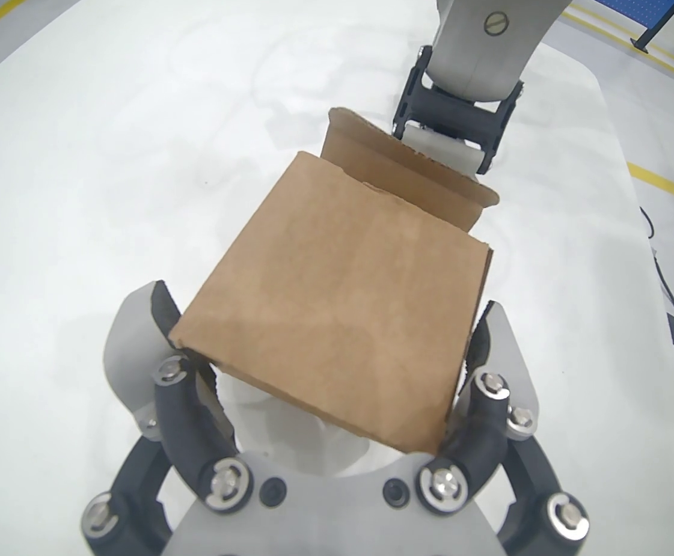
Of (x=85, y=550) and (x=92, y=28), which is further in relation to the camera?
(x=92, y=28)

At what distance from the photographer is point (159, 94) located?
0.705 feet

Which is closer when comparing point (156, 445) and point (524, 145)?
point (156, 445)

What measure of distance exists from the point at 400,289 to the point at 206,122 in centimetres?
19.8

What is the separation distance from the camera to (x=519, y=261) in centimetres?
21.5

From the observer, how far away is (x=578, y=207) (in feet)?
0.846

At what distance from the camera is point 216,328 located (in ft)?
0.297

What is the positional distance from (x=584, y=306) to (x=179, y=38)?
1.318 feet

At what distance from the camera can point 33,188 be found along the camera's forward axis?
0.166 metres

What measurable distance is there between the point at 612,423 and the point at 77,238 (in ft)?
1.158

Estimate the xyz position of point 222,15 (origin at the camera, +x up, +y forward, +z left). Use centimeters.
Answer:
(25.3, 27.1, 11.0)

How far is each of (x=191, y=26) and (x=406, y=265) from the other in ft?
1.022

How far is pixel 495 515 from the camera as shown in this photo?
13.9cm

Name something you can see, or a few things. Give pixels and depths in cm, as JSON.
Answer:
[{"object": "carton", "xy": [344, 293], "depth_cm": 10.2}]

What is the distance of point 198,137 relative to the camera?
20.4 centimetres

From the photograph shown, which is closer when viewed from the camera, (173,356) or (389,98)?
(173,356)

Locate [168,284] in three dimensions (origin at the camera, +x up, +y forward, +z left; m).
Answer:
(-0.003, 0.158, 0.093)

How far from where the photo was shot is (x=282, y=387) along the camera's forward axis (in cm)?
8.6
